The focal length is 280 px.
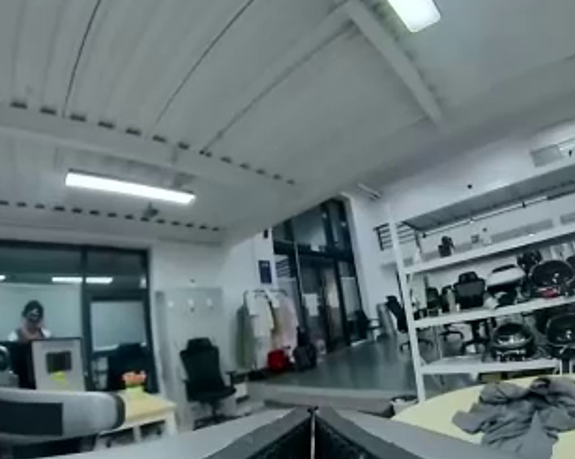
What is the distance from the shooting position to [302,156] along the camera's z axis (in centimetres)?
301.6

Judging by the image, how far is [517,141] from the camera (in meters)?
5.707

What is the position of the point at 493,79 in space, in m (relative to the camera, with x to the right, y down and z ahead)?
(1.725, -1.358, 1.983)

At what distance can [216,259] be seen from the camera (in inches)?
184.36

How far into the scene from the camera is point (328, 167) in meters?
3.311

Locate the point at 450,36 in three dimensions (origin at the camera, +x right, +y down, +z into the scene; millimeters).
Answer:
(1099, -1399, 1646)

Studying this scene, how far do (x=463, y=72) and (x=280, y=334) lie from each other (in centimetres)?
446.9

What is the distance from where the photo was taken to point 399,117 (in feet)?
8.231

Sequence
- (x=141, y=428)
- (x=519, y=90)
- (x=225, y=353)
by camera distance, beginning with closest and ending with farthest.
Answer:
(x=519, y=90) < (x=141, y=428) < (x=225, y=353)

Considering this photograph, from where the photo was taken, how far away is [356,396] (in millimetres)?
2620

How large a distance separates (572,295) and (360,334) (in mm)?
6031

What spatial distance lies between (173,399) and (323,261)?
4.571m

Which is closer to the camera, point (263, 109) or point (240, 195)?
point (263, 109)

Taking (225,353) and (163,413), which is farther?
(225,353)

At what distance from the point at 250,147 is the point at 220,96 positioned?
713 mm

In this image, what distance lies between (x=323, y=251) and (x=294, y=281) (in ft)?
4.153

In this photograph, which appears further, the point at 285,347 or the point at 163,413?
the point at 285,347

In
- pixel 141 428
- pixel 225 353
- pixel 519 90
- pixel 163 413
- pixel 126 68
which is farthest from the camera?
pixel 225 353

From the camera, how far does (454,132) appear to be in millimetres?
2372

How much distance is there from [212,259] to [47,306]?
2541mm

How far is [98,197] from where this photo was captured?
316.3 centimetres

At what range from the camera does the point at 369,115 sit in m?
2.469

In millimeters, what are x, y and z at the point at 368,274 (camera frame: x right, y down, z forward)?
(2037, 1115, 6871)
